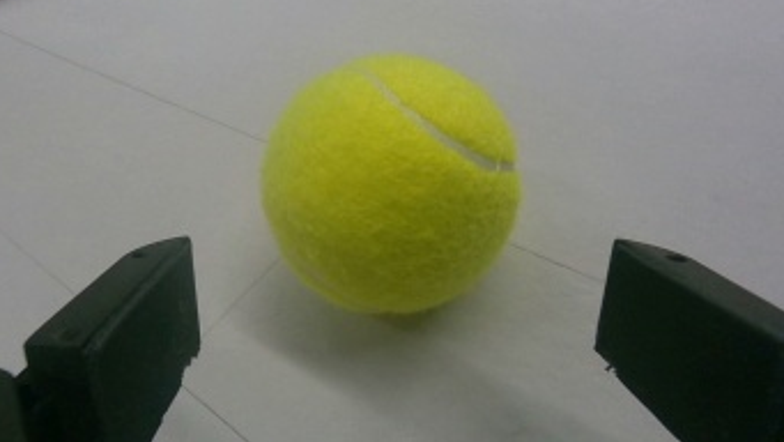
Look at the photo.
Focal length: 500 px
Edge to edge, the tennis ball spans six centimetres.
